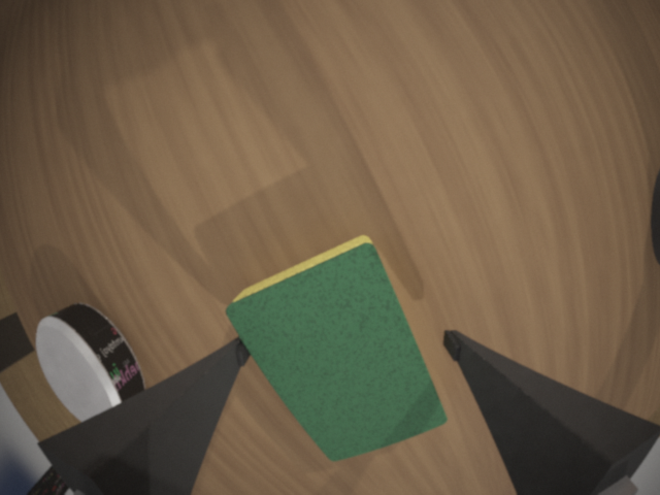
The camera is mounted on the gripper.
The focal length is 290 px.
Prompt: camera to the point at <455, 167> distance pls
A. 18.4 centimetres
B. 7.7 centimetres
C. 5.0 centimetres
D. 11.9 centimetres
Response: D

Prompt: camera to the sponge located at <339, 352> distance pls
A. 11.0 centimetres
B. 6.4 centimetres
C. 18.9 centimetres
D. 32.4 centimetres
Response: A

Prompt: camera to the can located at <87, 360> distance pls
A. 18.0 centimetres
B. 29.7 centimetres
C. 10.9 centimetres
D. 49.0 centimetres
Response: C

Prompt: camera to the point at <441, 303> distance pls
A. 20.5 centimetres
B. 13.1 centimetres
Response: B

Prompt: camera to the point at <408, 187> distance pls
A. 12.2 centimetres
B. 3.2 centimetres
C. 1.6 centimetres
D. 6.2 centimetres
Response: A

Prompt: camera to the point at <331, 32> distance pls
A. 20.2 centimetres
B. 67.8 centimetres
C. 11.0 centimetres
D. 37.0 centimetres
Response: C

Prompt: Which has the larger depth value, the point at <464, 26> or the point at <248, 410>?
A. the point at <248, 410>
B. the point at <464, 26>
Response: A

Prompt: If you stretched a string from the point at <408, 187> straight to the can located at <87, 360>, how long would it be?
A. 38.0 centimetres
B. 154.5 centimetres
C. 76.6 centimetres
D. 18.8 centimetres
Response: D

